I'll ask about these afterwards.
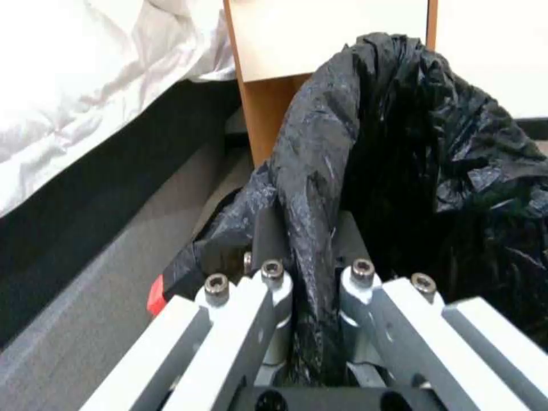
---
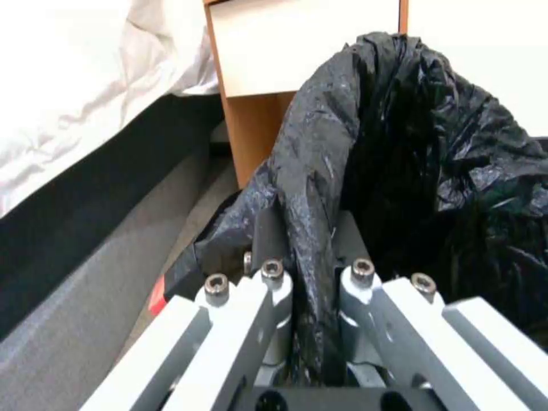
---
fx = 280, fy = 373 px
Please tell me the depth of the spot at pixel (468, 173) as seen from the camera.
17.7 centimeters
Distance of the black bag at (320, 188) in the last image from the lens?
10.8 centimeters
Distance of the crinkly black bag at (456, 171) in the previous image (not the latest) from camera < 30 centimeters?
Yes
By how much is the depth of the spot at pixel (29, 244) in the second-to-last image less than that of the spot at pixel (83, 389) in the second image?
9.9 centimeters
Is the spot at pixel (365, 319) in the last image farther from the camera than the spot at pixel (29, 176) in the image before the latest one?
No
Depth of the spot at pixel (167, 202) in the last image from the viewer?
74.0 centimeters
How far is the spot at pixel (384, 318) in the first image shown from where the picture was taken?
8.0 centimeters
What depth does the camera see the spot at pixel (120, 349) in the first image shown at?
47.4 centimeters
